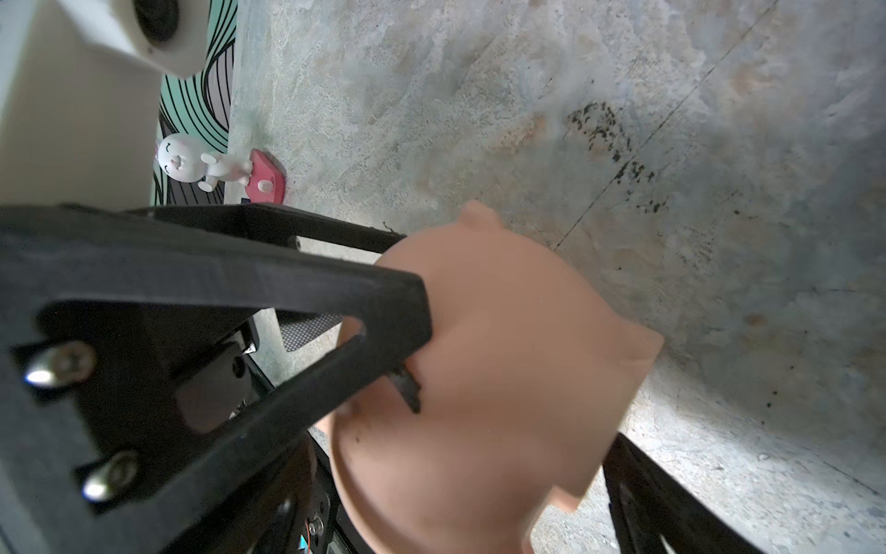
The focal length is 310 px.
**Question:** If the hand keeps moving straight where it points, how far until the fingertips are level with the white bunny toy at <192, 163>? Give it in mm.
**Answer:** 255 mm

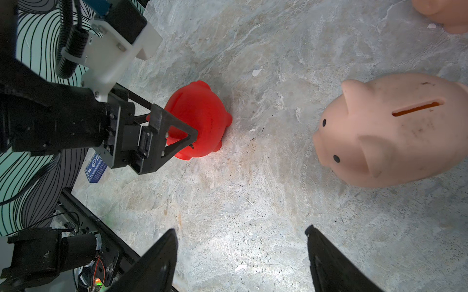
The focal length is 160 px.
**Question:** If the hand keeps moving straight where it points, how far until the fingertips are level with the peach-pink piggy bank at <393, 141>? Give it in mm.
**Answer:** 56 mm

